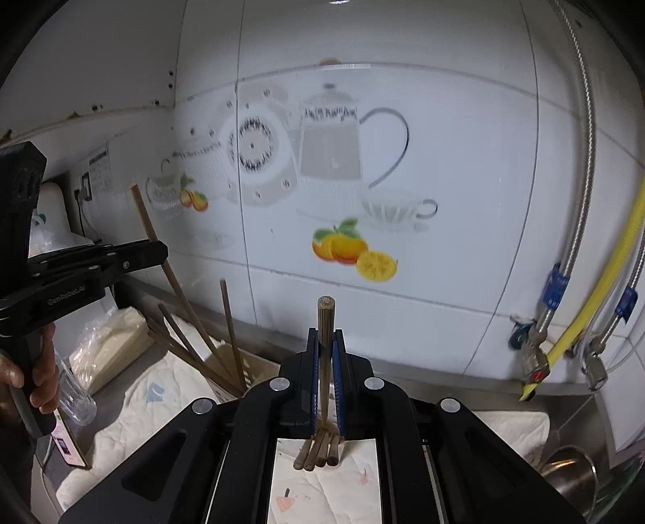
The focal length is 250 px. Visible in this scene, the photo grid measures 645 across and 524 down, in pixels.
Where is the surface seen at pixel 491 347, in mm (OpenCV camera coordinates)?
(211, 91, 247)

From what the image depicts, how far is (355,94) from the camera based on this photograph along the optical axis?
0.182 metres

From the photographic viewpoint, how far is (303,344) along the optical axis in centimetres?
34.6

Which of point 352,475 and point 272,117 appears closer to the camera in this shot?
point 272,117

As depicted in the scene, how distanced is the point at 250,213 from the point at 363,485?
15.05 inches

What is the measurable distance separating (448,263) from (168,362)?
49.1 cm

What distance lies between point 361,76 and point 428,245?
0.574 feet

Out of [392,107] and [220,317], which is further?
[220,317]

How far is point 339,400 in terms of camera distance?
0.077m

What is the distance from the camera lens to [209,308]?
0.403 m

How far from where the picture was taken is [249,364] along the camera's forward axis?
0.948 feet

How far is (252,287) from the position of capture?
1.108 ft

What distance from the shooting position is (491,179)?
0.570ft

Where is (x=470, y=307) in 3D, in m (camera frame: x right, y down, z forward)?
(0.164, 0.037, 0.237)

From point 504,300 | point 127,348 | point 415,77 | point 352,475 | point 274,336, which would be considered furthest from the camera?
point 127,348

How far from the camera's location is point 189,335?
381 millimetres

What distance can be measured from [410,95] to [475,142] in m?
0.071
